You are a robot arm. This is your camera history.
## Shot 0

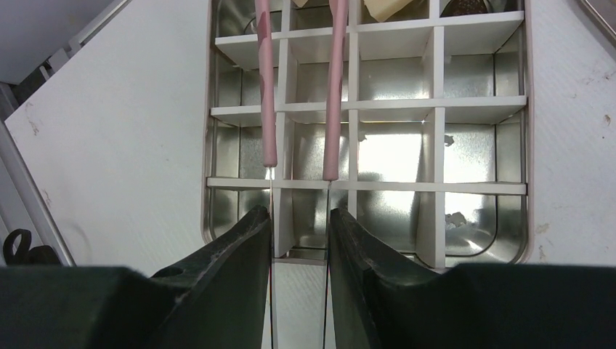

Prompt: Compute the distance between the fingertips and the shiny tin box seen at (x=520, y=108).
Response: approx. 0.129 m

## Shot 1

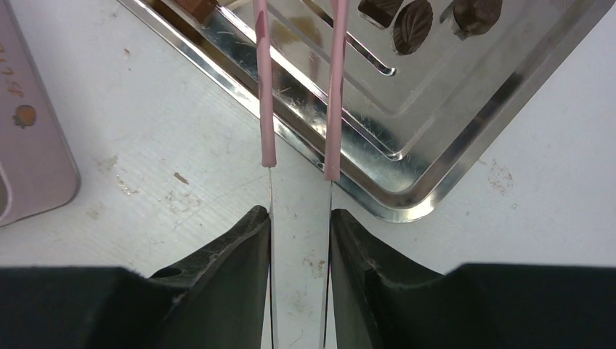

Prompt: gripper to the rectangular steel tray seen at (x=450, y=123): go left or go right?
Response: right

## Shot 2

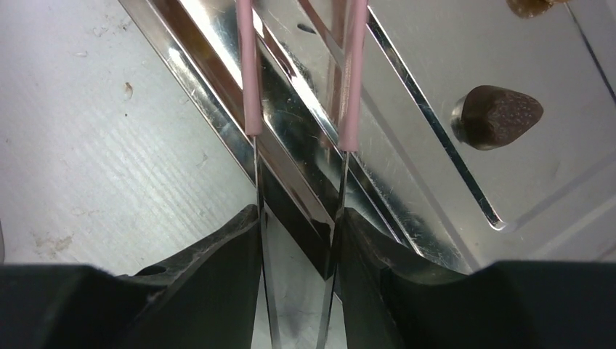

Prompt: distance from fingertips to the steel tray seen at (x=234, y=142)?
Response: approx. 0.044 m

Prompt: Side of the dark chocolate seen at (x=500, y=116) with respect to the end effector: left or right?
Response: right

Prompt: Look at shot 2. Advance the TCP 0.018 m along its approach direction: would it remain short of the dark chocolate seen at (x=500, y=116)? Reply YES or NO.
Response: YES

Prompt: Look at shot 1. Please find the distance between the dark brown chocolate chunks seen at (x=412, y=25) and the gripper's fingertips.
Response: approx. 0.159 m

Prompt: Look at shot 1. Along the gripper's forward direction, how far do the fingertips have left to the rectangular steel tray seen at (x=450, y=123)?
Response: approx. 0.102 m

